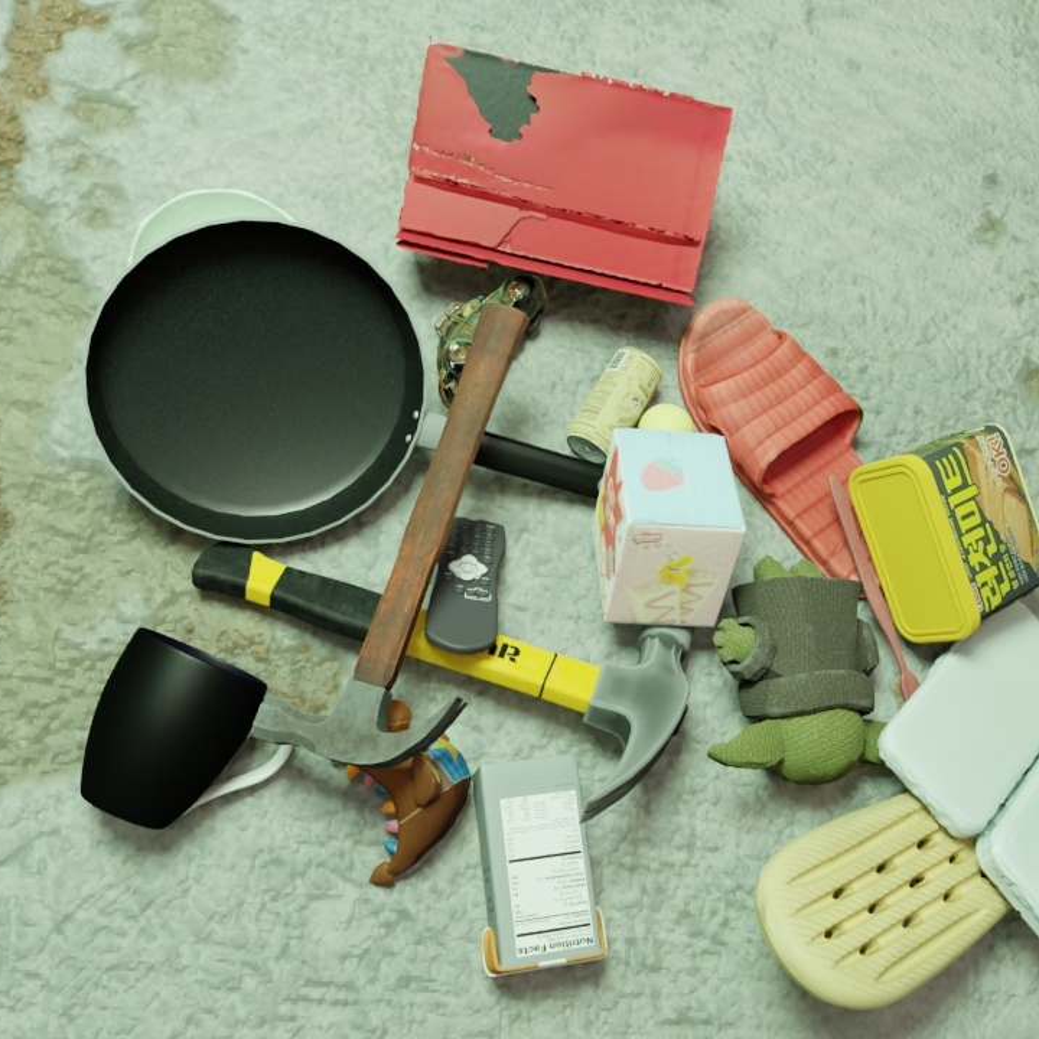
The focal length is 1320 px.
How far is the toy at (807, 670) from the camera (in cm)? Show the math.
Edges: (804, 561), (804, 784)
True size ≈ 15.0 cm
Size in pixels = 784 − 561 = 223 px
Distance = focal length × true size / size in pixels = 1320 × 15.0 / 223 = 88.8 cm
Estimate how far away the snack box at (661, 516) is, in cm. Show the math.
Edges: (666, 431), (666, 625)
True size ≈ 12.8 cm
Size in pixels = 625 − 431 = 194 px
Distance = focal length × true size / size in pixels = 1320 × 12.8 / 194 = 87.1 cm
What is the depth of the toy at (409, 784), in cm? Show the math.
Edges: (457, 750), (370, 883)
True size ≈ 9.9 cm
Size in pixels = √((457 − 370)² + (883 − 750)²) = 159 px
Distance = focal length × true size / size in pixels = 1320 × 9.9 / 159 = 82.2 cm
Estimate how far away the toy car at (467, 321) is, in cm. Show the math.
Edges: (437, 378), (545, 283)
True size ≈ 10.0 cm
Size in pixels = √((545 − 437)² + (378 − 283)²) = 144 px
Distance = focal length × true size / size in pixels = 1320 × 10.0 / 144 = 91.7 cm
